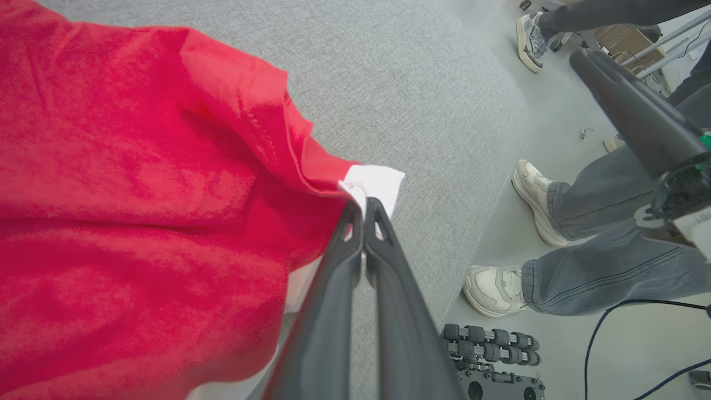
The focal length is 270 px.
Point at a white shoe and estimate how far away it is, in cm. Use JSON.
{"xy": [492, 282], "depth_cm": 58.5}
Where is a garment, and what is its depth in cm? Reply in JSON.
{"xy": [611, 270], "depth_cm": 47.0}
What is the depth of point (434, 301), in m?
0.190
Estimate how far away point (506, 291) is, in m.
0.581
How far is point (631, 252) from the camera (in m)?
0.449
